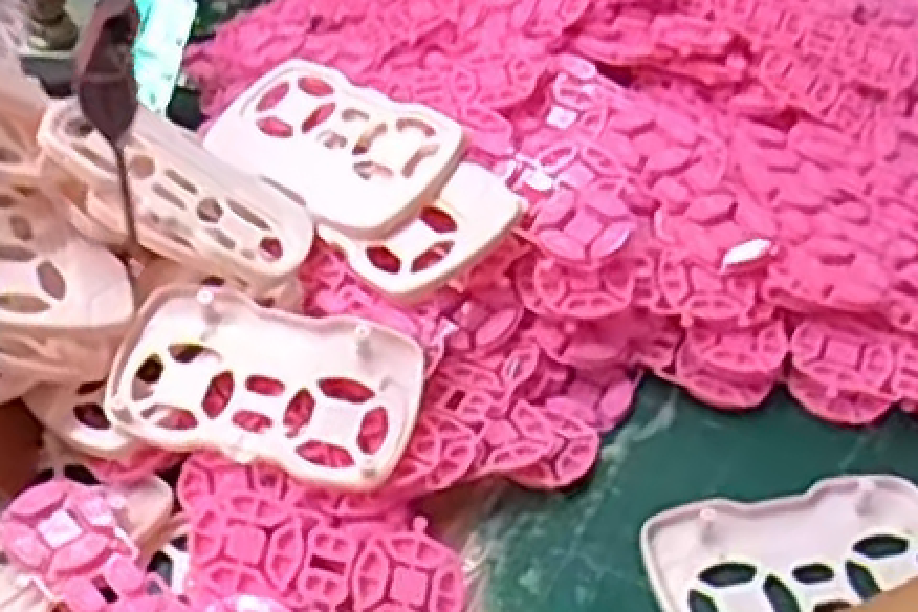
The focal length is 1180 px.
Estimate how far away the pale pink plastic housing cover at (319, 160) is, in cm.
40.3
